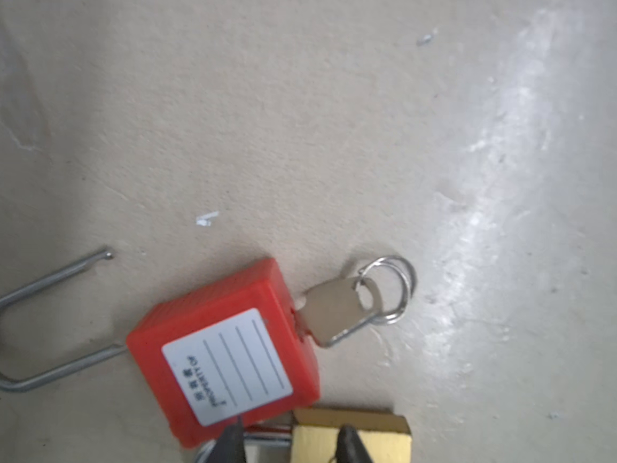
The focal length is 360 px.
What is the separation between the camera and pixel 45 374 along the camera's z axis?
0.119m

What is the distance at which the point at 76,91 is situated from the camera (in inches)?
4.07

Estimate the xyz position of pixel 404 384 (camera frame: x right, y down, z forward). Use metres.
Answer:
(0.033, 0.051, 0.127)

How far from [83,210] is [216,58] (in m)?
0.061

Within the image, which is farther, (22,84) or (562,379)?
(562,379)

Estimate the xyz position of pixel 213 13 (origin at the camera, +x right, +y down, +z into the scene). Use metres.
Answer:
(-0.027, -0.057, 0.101)

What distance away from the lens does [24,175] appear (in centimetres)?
10.7

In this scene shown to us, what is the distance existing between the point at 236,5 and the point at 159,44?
0.024m

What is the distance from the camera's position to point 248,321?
9.8 cm

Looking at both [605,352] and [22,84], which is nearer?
[22,84]

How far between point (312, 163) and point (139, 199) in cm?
5.5

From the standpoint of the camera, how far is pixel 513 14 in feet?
0.346

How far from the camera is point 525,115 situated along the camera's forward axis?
11.1 centimetres

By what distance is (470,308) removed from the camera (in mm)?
122

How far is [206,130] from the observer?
107 millimetres

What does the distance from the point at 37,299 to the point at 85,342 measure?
0.067ft

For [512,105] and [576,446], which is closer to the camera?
[512,105]
